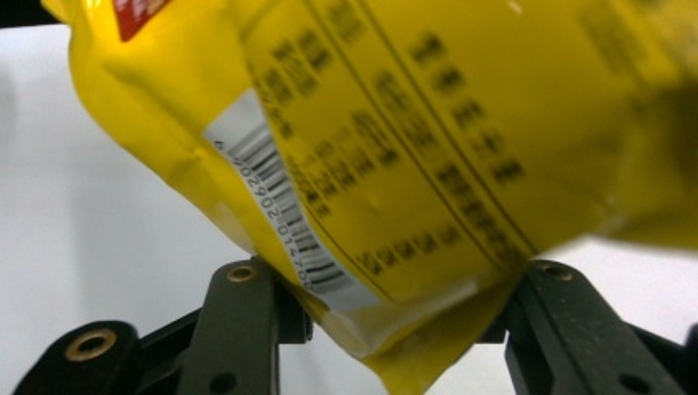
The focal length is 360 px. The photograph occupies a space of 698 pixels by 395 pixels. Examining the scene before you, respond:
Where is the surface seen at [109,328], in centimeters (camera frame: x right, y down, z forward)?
(-4.1, 2.3, 6.1)

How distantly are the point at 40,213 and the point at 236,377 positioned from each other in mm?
182

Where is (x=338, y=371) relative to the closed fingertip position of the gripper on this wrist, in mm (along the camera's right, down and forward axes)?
(-13, 61, 26)

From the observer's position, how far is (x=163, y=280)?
0.512 feet

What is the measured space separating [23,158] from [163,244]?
10.2cm

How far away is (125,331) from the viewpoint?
0.06m

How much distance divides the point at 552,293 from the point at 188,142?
2.75 inches

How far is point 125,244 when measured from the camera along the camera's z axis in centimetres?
16.6

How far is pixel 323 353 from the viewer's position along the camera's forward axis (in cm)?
14.3

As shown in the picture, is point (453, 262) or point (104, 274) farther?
point (104, 274)

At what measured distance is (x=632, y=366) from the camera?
4.9 centimetres

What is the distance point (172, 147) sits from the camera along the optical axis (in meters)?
0.06

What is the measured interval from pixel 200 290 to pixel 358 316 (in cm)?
11.2

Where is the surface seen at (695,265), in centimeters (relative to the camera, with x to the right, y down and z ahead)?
(19.0, 3.8, 19.4)

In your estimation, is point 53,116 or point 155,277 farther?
point 53,116

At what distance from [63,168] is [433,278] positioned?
0.22 meters

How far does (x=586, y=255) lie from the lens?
0.19 metres

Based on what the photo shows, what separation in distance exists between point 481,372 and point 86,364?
0.450 feet

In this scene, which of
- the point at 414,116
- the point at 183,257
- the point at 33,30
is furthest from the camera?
the point at 33,30

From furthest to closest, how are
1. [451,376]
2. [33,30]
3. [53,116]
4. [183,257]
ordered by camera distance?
[33,30] > [53,116] > [183,257] > [451,376]

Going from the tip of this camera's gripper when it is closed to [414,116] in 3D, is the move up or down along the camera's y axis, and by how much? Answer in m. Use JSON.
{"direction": "up", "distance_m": 0.017}

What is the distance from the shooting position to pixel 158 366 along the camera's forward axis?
0.07m

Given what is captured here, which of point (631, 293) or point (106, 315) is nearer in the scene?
point (106, 315)

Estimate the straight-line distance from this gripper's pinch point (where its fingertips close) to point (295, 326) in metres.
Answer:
0.04

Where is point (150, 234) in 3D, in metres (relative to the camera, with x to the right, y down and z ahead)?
(-0.095, 0.018, 0.171)

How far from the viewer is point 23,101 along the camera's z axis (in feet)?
0.73

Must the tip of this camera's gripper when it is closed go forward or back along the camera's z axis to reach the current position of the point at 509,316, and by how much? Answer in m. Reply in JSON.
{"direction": "back", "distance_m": 0.038}
